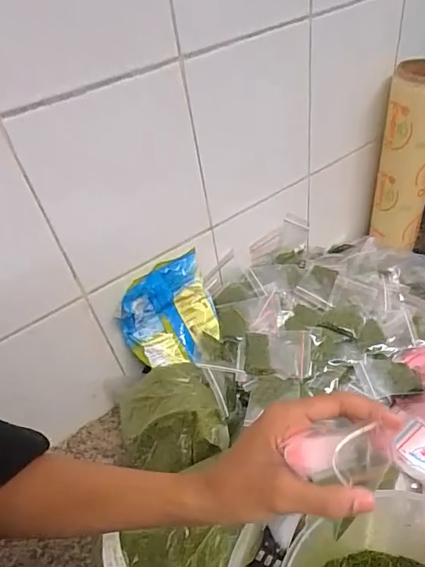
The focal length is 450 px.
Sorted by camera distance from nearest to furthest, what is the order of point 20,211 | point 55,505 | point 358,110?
point 55,505 < point 20,211 < point 358,110

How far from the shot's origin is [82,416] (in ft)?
2.281

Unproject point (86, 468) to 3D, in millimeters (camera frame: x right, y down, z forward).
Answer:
(-100, 150, 362)

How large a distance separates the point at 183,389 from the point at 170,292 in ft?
0.490

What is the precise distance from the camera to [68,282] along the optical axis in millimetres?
586

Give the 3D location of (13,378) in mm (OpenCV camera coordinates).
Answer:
(-263, 140, 664)

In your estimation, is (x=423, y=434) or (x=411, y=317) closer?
(x=423, y=434)

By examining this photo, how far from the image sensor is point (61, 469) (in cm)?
36.6

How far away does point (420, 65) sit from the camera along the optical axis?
2.427 ft

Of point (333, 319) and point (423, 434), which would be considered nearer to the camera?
point (423, 434)

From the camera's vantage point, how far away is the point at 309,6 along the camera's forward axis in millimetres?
635

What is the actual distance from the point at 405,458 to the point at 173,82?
1.706 ft

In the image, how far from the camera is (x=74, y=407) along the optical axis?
2.267 feet

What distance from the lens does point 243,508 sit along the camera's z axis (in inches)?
10.95

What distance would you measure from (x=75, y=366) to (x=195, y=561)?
0.337 meters

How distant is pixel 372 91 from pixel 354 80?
0.039 meters

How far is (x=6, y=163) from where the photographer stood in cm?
51.2

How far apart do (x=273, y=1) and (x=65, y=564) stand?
719mm

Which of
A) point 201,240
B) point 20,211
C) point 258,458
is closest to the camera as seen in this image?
point 258,458

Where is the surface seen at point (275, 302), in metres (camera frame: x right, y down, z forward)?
(0.100, 0.036, 0.712)

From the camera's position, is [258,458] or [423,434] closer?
[258,458]

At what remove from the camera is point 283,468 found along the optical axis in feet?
0.898

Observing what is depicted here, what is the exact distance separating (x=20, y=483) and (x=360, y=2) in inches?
27.51
